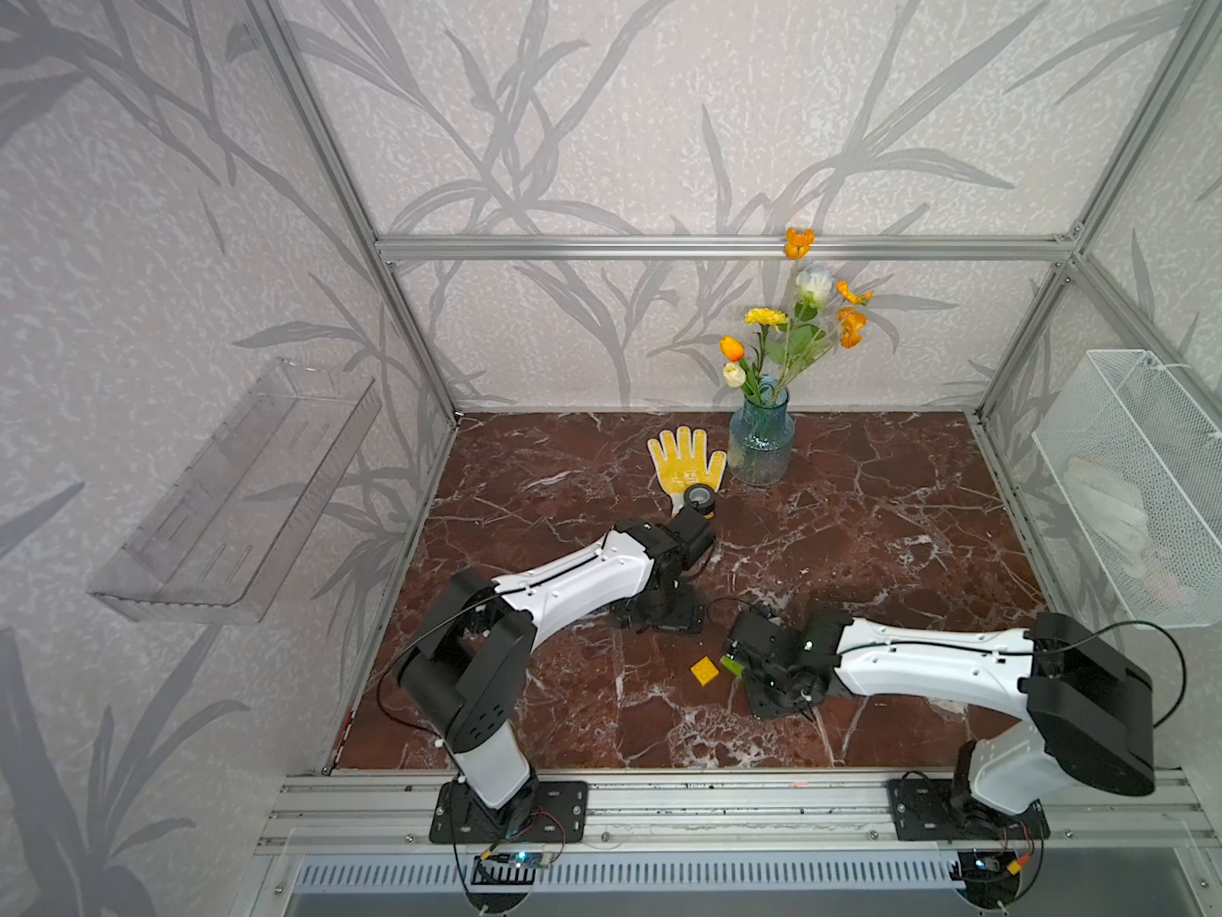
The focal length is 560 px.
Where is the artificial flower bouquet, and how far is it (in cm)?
(785, 348), 96.8 cm
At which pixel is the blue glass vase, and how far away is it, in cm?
(760, 435), 104.0 cm
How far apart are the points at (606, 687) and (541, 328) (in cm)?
67.8
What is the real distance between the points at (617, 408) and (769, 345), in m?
0.43
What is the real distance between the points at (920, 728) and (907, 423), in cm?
62.9
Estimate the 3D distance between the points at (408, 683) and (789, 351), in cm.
74.0
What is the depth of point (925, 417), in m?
1.24
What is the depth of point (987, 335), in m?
1.13
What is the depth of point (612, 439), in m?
1.19
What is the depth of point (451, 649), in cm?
49.4
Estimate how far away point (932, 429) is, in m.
1.21
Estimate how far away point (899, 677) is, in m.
0.53
